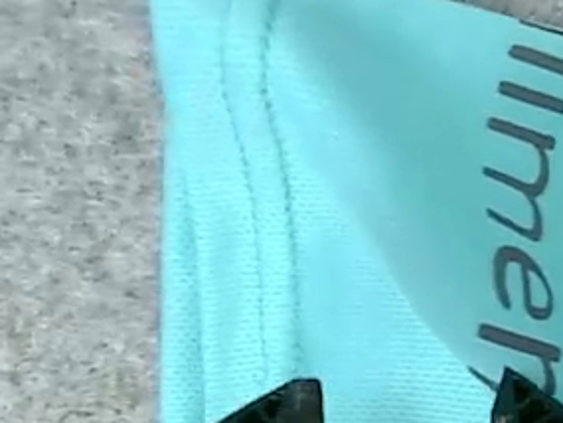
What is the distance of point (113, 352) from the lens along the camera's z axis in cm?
16.4

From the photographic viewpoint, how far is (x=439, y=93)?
14.2cm

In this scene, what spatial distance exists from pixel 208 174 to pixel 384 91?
32mm

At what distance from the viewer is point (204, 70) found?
14.3 centimetres

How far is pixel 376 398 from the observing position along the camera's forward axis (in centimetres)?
14.9

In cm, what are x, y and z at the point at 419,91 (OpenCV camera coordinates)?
(2.2, -1.9, 14.2)

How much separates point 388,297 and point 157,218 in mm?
43

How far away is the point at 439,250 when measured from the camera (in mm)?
143

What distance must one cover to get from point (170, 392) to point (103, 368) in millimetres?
14

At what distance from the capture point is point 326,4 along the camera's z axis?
5.56 inches

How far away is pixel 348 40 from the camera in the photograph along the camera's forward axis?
0.141 m

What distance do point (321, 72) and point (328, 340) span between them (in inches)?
1.73

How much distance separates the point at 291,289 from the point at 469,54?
0.048 meters

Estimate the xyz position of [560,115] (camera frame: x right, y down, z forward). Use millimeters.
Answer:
(44, -15, 142)

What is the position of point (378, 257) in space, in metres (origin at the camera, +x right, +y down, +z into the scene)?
(0.016, 0.008, 0.146)

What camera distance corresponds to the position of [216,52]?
0.141 meters

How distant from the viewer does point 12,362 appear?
0.165 metres

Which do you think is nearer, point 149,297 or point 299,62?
point 299,62
